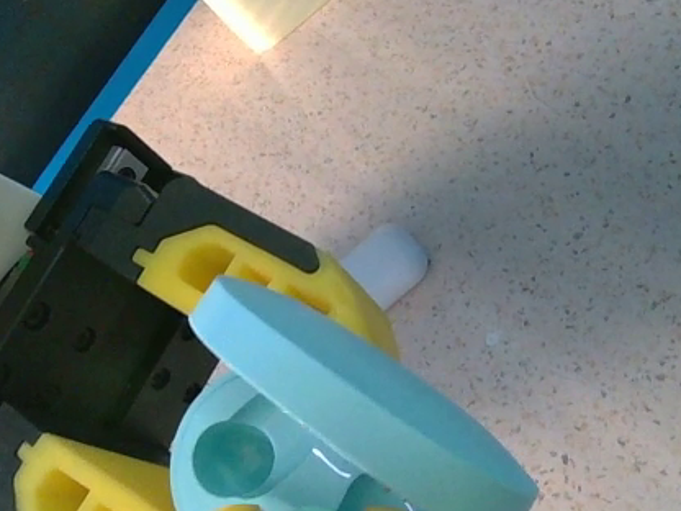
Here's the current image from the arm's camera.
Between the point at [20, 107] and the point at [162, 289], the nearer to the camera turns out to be the point at [162, 289].
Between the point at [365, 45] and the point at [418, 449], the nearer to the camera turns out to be the point at [418, 449].
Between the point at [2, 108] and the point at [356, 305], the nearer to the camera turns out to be the point at [356, 305].
